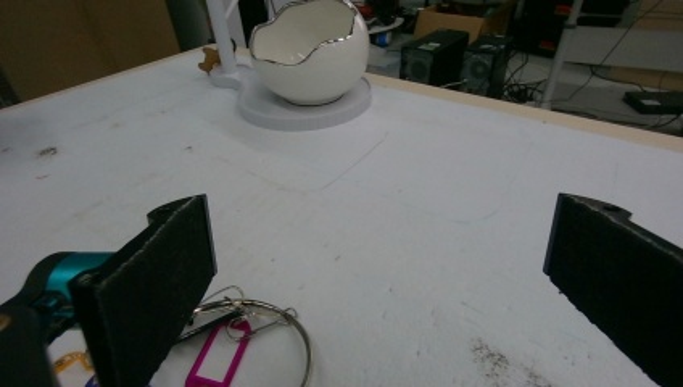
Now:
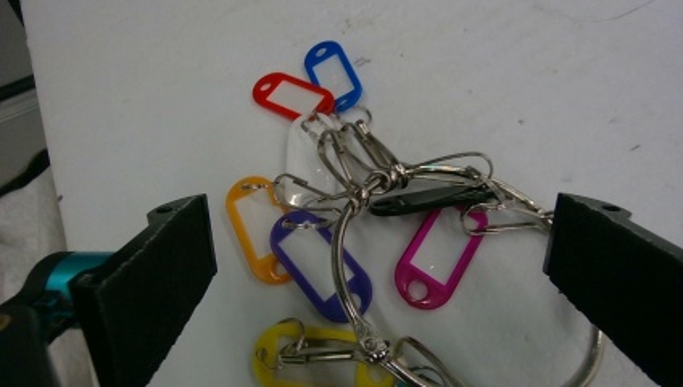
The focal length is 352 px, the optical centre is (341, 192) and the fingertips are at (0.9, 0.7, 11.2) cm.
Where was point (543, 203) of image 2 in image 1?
[286, 306]
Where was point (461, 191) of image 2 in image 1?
[226, 313]
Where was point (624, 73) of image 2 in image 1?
[330, 217]
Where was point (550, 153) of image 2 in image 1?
[289, 275]
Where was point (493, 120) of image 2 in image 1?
[254, 263]
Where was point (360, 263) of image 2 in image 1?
out of view
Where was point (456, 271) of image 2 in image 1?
[230, 369]
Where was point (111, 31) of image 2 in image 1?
out of view
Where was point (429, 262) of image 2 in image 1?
[210, 369]
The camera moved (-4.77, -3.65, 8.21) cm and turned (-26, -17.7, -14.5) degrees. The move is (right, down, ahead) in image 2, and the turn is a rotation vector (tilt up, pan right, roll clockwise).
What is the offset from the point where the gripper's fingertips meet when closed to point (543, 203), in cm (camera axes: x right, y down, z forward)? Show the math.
Match in image 1: (286, 306)
Lens distortion: small
With the camera's turn undone = (286, 306) rotated by (26, 17.7, 14.5) degrees = (391, 140)
Shift in x = 391 − 543 = -152 px
Pixels from centre = 391 − 341 = 50 px
Depth = (focal length × move right − pixels from centre × move ahead) ÷ shift = (352 × (-4.77) − 50 × 8.21) ÷ (-152) = (-1679.04 − 410.5) ÷ (-152) = -2089.54 ÷ (-152) = 13.7 cm
Right of the camera = (x − centre x) × depth ÷ focal length = (543 − 341) × 13.7 ÷ 352 = 7.9 cm
Down from the camera = (y − centre y) × depth ÷ focal length = (203 − 192) × 13.7 ÷ 352 = 0.4 cm
Offset = (right, down, depth) − fingertips = (7.9, 0.4, 13.7) − (0.9, 0.7, 11.2) = (7.0, -0.3, 2.5) cm
Between the fingers? no
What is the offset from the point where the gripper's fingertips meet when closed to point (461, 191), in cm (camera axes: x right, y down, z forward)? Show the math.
Match in image 1: (226, 313)
Lens distortion: small
With the camera's turn undone = (226, 313) rotated by (26, 17.7, 14.5) degrees = (337, 131)
Shift in x = 337 − 461 = -124 px
Pixels from centre = 337 − 341 = -4 px
Depth = (focal length × move right − pixels from centre × move ahead) ÷ shift = (352 × (-4.77) − (-4) × 8.21) ÷ (-124) = (-1679.04 − (-32.84)) ÷ (-124) = -1646.2 ÷ (-124) = 13.3 cm
Right of the camera = (x − centre x) × depth ÷ focal length = (461 − 341) × 13.3 ÷ 352 = 4.5 cm
Down from the camera = (y − centre y) × depth ÷ focal length = (191 − 192) × 13.3 ÷ 352 = 0.0 cm
Offset = (right, down, depth) − fingertips = (4.5, 0.0, 13.3) − (0.9, 0.7, 11.2) = (3.6, -0.7, 2.1) cm
Between the fingers? no
